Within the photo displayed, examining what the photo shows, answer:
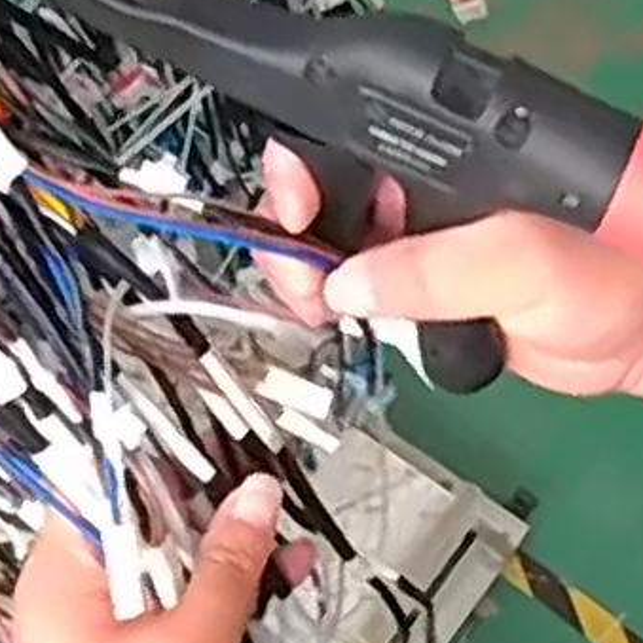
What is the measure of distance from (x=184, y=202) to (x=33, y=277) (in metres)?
0.052

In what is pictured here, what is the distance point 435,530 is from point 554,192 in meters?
1.211

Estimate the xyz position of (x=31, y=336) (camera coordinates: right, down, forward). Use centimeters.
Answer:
(-8.7, 0.4, 36.2)

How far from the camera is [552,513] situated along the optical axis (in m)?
1.468

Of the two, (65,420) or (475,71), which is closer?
(475,71)

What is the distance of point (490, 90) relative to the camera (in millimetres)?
311

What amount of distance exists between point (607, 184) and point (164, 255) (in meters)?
0.144

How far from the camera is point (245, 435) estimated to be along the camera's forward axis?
0.414m

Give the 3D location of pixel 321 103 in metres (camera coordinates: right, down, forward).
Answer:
(0.000, -0.060, 0.328)

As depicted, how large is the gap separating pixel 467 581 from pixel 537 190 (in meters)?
1.234

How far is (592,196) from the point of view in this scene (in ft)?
1.029

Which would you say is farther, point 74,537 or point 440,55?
point 74,537

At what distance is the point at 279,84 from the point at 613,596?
1.266m

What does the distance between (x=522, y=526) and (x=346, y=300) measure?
1.166 meters

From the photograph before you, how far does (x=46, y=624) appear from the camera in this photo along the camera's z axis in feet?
1.202

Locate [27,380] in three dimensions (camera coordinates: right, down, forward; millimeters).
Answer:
(-87, 17, 359)

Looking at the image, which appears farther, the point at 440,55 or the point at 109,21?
the point at 109,21

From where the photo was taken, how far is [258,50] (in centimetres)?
32.9

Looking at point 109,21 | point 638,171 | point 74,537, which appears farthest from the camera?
point 74,537

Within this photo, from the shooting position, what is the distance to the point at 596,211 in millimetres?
315

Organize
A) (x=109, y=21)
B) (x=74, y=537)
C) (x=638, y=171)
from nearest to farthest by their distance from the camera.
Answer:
(x=638, y=171)
(x=109, y=21)
(x=74, y=537)

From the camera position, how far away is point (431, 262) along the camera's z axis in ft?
1.126

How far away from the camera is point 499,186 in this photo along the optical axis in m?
0.319
